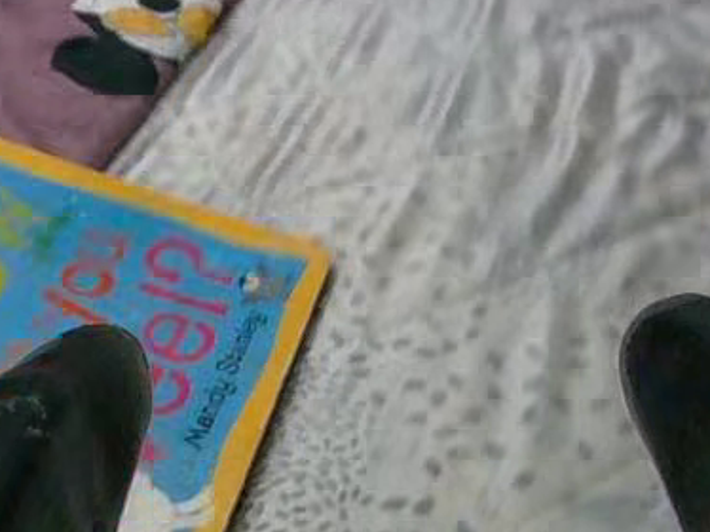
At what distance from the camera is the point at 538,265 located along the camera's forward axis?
358mm

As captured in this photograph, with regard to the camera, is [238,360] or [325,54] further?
[325,54]

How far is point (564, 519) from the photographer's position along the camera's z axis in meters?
0.26

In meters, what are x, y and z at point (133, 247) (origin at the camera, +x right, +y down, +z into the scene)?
(-0.093, -0.007, 0.322)

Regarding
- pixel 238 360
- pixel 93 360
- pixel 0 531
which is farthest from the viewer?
pixel 238 360

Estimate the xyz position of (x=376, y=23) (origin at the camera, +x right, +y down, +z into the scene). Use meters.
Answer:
(0.014, -0.165, 0.537)

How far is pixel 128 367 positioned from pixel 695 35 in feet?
1.85

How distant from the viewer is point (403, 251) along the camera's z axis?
0.36 metres

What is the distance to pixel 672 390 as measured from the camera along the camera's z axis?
90 millimetres

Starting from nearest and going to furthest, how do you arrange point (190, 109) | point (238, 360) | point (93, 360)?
point (93, 360) → point (238, 360) → point (190, 109)

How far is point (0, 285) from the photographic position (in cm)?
29.3

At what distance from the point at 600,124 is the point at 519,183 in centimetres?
8.7

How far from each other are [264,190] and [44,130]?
11.1cm

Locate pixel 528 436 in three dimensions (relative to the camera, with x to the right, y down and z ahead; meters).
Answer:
(0.064, 0.063, 0.284)

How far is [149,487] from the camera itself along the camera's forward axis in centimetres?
24.8

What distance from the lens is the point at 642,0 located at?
1.962 ft

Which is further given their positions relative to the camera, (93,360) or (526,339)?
(526,339)

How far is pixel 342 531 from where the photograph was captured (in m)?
0.25

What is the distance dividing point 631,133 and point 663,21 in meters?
0.17

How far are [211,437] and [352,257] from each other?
119mm

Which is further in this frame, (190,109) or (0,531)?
(190,109)

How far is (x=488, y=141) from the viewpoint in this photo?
0.44 metres

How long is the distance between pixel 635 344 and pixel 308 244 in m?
0.25
